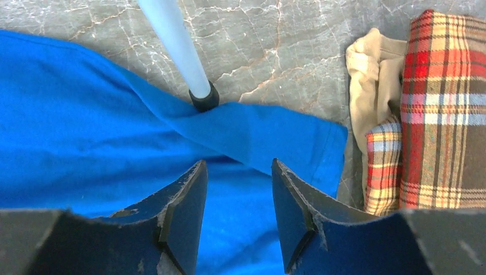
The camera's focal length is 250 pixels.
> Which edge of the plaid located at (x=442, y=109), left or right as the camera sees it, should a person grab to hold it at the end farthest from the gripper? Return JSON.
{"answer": "right"}
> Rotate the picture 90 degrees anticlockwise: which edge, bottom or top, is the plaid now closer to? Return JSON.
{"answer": "top"}
